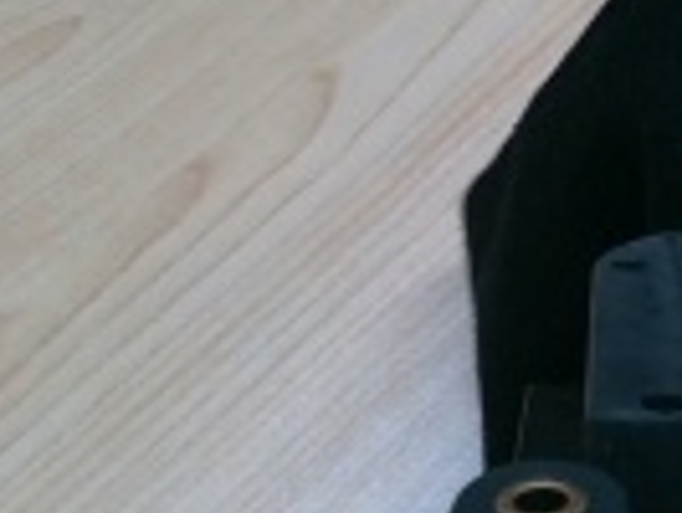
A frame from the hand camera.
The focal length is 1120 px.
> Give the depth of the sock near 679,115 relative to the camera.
107 millimeters.
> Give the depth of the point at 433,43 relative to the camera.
243 millimeters.
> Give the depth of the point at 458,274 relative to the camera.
202 millimeters.
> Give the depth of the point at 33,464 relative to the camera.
195 millimeters.
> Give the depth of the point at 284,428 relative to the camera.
189 millimeters.
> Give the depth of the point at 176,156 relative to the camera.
235 millimeters.
